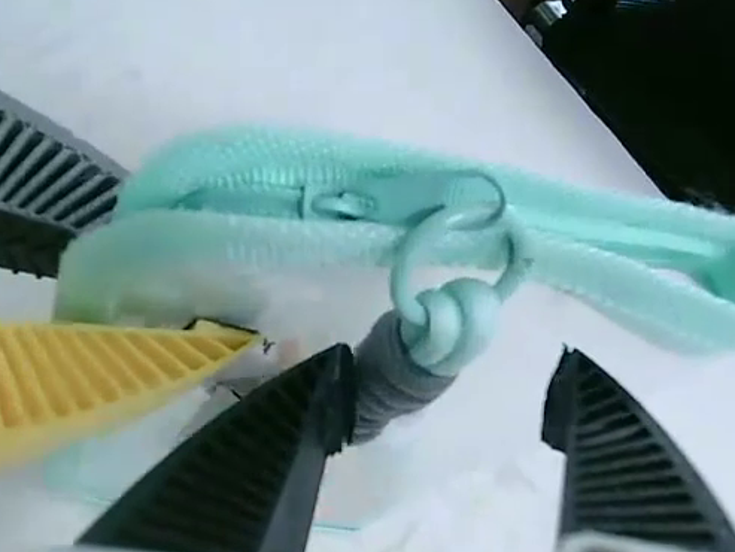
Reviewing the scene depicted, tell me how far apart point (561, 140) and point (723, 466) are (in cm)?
24.1

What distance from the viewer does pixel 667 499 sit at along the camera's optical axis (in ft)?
0.32

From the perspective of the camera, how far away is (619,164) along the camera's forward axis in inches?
19.66

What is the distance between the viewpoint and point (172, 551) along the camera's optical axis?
3.23 inches

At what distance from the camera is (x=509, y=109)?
0.48m

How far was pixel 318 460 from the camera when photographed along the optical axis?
118 millimetres

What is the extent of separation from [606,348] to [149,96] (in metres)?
0.30

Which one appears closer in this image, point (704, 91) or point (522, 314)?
point (522, 314)

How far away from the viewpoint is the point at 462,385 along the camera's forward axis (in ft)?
1.17

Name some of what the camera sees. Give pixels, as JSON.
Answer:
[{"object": "zipper cord", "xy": [421, 325]}, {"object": "mint pouch", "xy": [592, 236]}]

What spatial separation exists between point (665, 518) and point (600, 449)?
16 millimetres

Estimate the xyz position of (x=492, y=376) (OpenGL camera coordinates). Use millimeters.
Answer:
(68, -55, -365)

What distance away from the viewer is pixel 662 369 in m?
0.42

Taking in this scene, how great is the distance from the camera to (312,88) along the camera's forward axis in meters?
0.42

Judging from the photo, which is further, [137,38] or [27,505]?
[137,38]

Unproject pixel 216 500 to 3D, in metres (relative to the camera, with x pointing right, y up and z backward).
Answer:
(-0.020, -0.030, -0.092)

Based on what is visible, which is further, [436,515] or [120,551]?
[436,515]

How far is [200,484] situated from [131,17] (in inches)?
14.10
